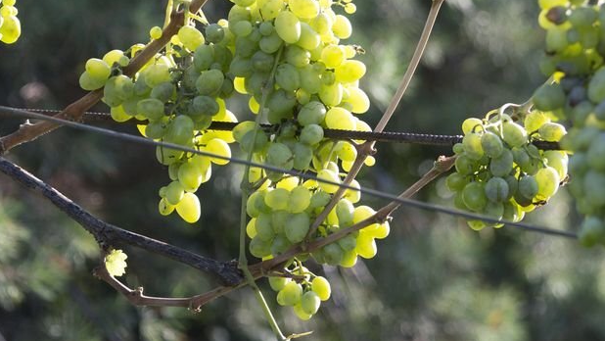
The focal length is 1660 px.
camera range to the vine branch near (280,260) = 103.3 centimeters
